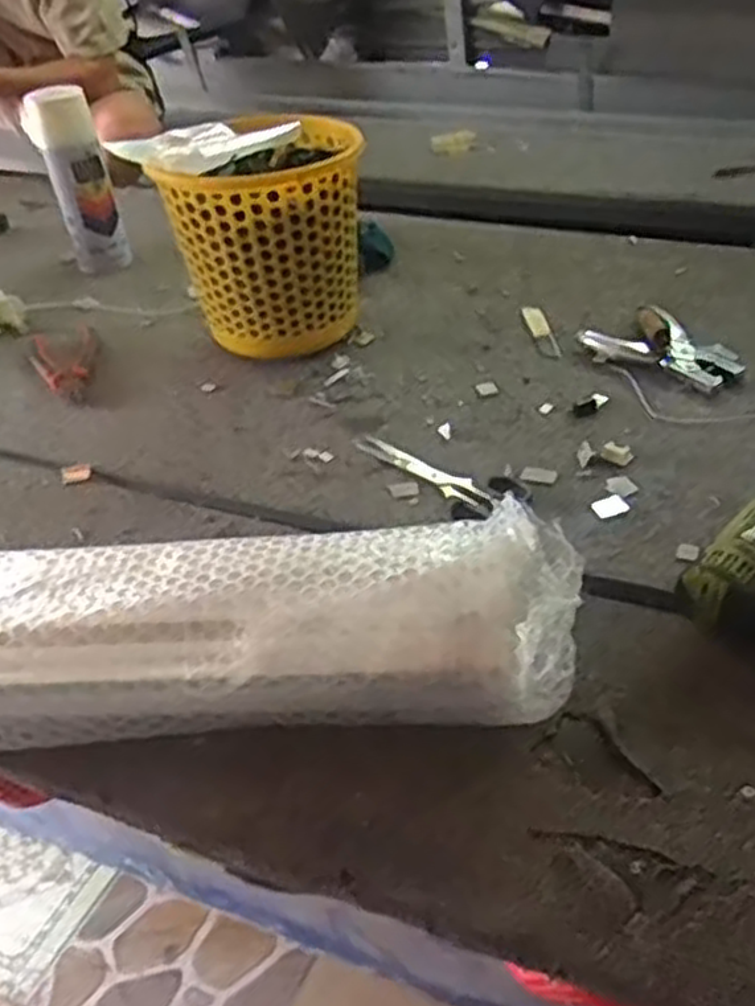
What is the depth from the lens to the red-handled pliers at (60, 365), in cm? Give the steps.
Opposite edges: (79, 327), (79, 403)
Physical size across the view: about 7.8 cm
Size in the image = 403 - 327 = 76 px
Focal length: about 920 px
Depth = focal length * physical size / size in the image = 920 * 7.8 / 76 = 94.4 cm
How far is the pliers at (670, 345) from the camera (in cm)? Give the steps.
Opposite edges: (579, 332), (738, 380)
Physical size across the view: about 16.3 cm
Size in the image = sqrt((738 - 579)^2 + (380 - 332)^2) = 166 px
Depth = focal length * physical size / size in the image = 920 * 16.3 / 166 = 90.3 cm
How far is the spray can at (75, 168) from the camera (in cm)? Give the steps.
Opposite edges: (45, 87), (108, 272)
Physical size across the view: about 22.6 cm
Size in the image = sqrt((108 - 45)^2 + (272 - 87)^2) = 195 px
Depth = focal length * physical size / size in the image = 920 * 22.6 / 195 = 106.6 cm
